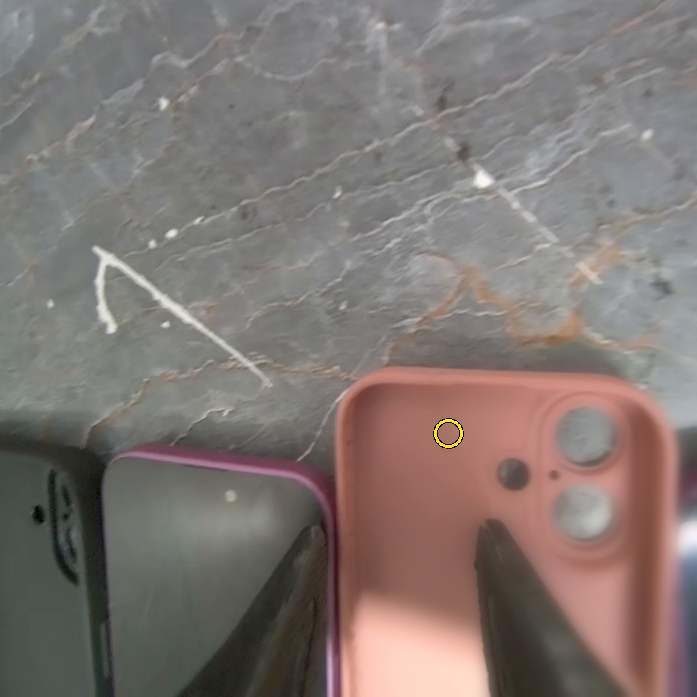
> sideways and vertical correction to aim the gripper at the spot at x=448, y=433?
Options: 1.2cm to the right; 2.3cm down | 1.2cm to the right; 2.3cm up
1.2cm to the right; 2.3cm up
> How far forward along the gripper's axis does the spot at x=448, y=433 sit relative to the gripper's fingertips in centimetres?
1.4cm.
